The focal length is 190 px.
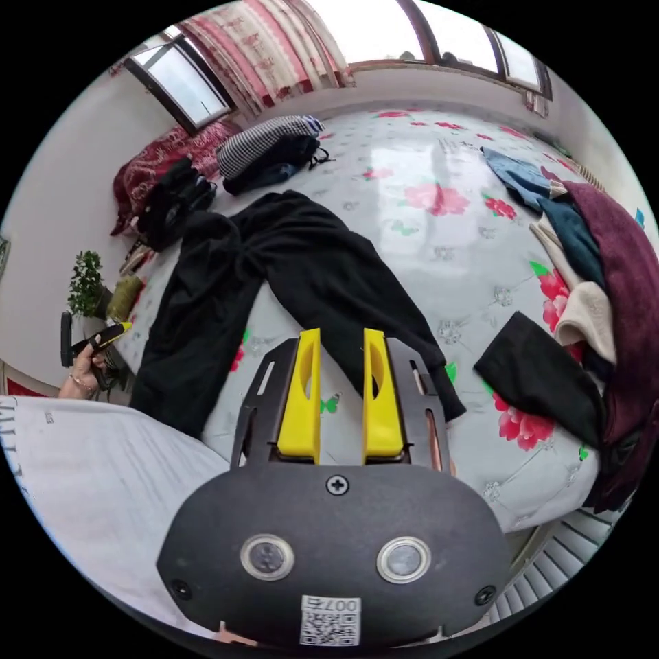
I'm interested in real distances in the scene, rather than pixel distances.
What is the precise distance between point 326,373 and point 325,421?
0.240ft

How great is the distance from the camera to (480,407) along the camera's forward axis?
0.691 ft

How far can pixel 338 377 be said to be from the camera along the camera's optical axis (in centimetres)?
28.5

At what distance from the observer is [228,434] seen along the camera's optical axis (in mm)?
298

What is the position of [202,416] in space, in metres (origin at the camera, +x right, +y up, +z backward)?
(-0.256, -0.162, -0.317)

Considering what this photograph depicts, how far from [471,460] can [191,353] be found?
1.842 ft

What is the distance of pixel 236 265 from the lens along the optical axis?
0.404 meters

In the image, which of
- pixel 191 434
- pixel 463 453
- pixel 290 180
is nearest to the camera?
pixel 463 453

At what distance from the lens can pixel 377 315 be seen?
0.273m

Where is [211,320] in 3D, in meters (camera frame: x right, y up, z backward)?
(-0.271, 0.033, -0.391)

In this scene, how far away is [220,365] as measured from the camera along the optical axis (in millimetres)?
336

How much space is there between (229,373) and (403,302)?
336 mm

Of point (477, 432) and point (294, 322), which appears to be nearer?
point (477, 432)

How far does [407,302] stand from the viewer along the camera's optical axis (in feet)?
0.902

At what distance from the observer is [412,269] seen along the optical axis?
0.311 metres

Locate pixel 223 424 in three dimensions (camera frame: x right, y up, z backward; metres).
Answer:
(-0.200, -0.167, -0.307)

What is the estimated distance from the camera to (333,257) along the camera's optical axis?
34.0 centimetres

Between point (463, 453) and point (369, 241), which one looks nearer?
point (463, 453)

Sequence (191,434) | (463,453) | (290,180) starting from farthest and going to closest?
(290,180)
(191,434)
(463,453)

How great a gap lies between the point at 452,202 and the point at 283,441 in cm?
54.7

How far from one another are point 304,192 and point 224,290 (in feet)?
1.289

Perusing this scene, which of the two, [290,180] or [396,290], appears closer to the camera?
[396,290]

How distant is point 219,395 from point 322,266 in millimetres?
317
